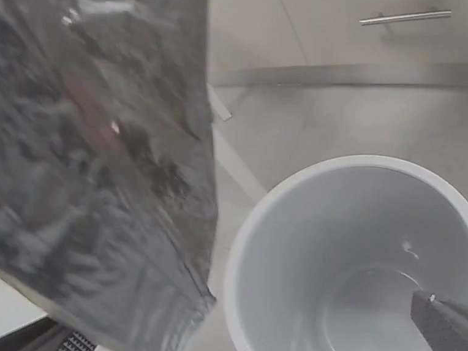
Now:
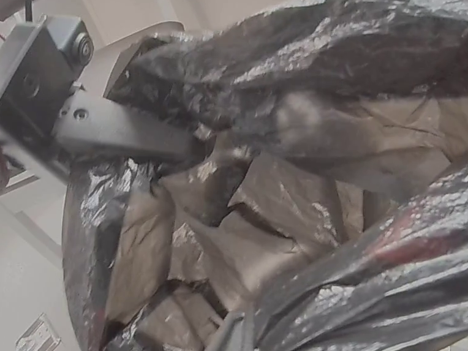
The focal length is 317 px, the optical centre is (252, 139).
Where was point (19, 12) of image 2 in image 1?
out of view
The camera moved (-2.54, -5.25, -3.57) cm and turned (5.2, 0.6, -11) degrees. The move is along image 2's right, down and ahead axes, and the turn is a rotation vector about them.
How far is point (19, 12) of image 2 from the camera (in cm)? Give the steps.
In image 1: out of view, so can't triangulate
Depth ≈ 57.2 cm
